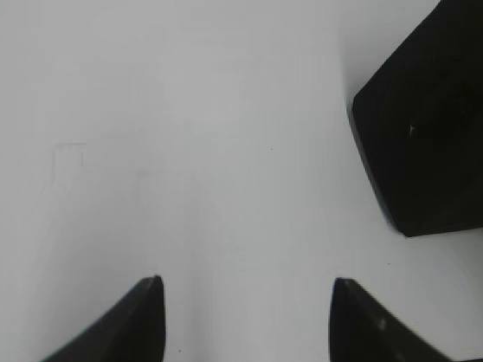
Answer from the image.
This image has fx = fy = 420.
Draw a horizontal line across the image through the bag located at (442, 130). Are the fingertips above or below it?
Below.
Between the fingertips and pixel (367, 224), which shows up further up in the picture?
Pixel (367, 224).
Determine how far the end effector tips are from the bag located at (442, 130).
26.4 cm.
